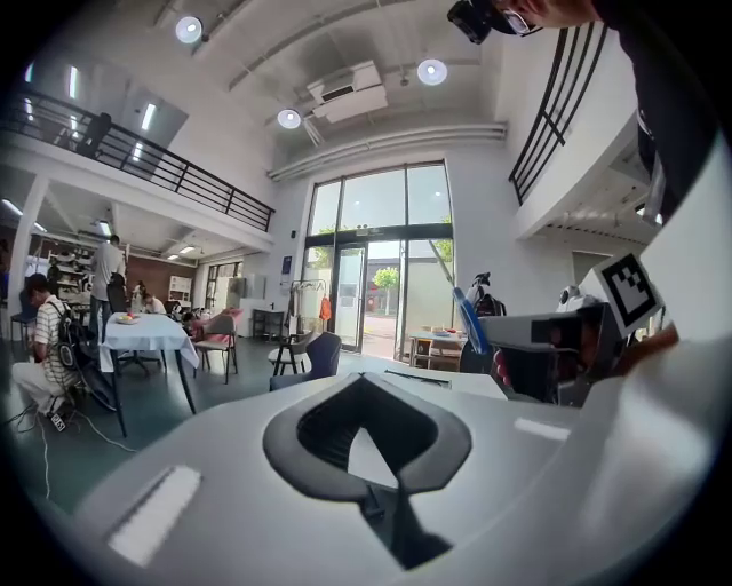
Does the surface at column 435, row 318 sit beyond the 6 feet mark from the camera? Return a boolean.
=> True
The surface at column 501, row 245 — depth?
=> The surface at column 501, row 245 appears at a camera distance of 8.5 feet.
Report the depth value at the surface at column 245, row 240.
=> Measured from the camera, the surface at column 245, row 240 is 11.6 feet away.
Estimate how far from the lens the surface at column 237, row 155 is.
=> From the lens, the surface at column 237, row 155 is about 10.3 feet away.
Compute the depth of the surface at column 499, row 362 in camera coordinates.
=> Seen from the camera, the surface at column 499, row 362 lies at a depth of 0.5 feet.
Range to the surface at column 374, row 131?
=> The surface at column 374, row 131 has a depth from the camera of 11.3 feet.
